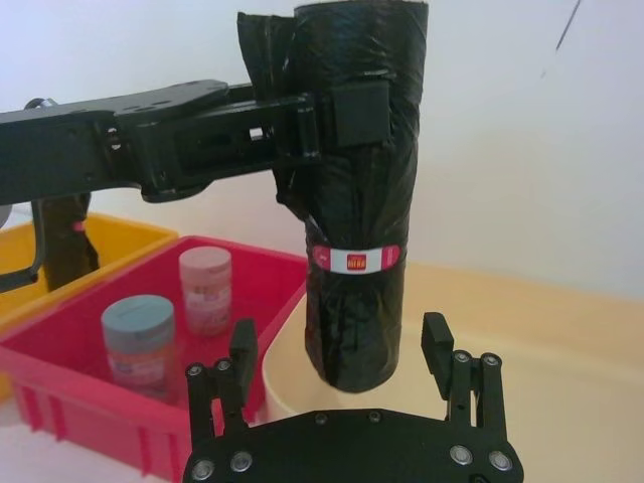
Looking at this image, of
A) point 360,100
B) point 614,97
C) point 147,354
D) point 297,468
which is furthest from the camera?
point 614,97

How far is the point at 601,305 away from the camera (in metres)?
0.395

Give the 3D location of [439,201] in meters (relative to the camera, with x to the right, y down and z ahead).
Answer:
(0.137, -0.047, 0.469)

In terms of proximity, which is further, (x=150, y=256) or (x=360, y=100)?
(x=150, y=256)

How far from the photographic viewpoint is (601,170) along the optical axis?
407 mm

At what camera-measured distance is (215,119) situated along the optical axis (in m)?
0.116

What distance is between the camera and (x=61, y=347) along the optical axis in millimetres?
318

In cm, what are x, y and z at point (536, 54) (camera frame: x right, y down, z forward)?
(21.2, -18.6, 38.9)

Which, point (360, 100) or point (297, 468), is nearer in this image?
point (297, 468)

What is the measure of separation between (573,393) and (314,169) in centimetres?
37.7

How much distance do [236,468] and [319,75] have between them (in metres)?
0.113

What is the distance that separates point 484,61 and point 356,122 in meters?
0.353

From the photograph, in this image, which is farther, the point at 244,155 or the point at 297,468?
the point at 244,155

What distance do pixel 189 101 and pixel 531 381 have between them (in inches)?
15.77

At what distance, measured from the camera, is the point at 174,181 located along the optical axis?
0.116m

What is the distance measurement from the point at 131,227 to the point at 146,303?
0.716 ft

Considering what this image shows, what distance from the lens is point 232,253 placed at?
0.450 meters

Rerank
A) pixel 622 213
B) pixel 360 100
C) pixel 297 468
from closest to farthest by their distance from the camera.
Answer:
pixel 297 468 < pixel 360 100 < pixel 622 213

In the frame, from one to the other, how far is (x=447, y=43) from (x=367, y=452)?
0.417 meters

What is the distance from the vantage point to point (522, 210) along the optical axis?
1.461ft

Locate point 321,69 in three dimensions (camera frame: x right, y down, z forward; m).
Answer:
(-0.001, -0.053, 0.122)

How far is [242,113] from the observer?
0.383ft

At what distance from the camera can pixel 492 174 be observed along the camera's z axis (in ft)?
1.447
